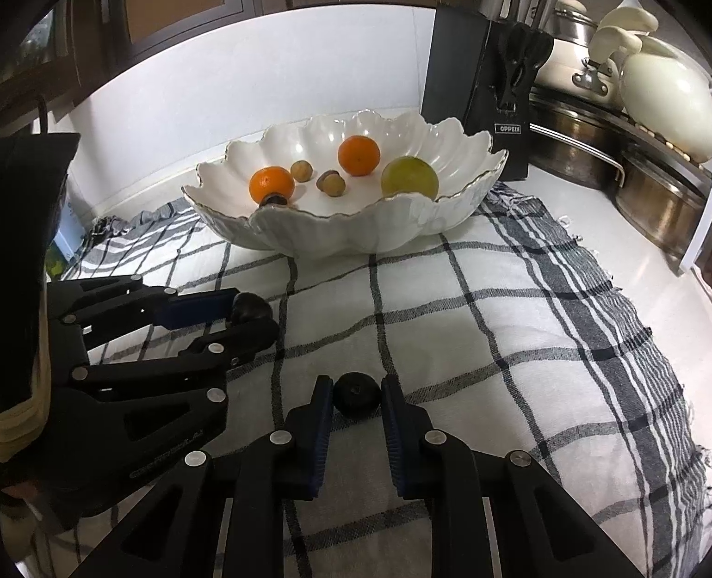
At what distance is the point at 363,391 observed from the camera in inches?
4.65

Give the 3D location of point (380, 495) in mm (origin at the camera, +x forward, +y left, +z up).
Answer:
(99, -11, -89)

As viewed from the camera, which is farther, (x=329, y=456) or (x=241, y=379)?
(x=241, y=379)

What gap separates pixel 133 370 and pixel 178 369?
1.9 cm

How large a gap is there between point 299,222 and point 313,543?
153mm

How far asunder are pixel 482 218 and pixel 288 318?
7.52 inches

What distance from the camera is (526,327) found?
152 millimetres

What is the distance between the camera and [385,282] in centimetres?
19.1

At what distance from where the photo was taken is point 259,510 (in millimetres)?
47

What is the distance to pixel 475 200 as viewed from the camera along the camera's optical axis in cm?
16.8

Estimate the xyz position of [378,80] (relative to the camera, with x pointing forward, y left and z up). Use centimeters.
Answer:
(35.0, -3.4, 32.1)

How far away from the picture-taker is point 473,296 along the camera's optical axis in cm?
17.4

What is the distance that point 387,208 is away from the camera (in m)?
0.137

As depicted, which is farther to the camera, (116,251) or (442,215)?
(116,251)

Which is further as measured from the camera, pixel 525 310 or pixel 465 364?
pixel 525 310

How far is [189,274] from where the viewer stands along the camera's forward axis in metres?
0.226

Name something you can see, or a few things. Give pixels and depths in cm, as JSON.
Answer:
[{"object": "smaller dark fruit", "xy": [356, 395], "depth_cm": 11.7}]

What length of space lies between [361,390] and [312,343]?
0.052m
